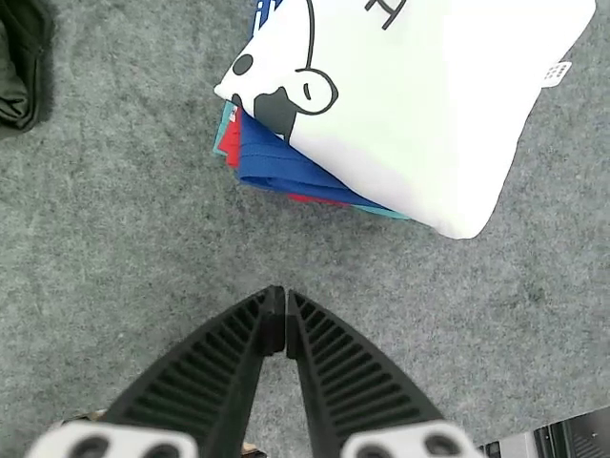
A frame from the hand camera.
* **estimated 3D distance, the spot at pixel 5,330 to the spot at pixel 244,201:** 15.4 cm
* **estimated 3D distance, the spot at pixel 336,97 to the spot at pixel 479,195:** 8.2 cm
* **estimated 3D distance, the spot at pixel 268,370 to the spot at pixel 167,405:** 20.5 cm
